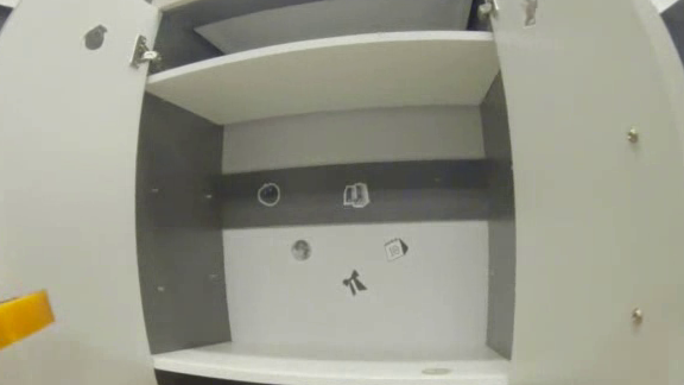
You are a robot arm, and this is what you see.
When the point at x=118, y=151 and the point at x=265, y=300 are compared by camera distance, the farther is the point at x=265, y=300.
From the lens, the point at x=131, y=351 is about 43.0 centimeters away.
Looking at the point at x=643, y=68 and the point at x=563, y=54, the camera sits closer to the point at x=643, y=68.
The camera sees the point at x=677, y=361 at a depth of 8.9 centimeters.
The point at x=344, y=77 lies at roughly 53.1 centimeters from the camera.
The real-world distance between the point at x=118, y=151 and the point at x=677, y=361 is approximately 59.2 centimeters.
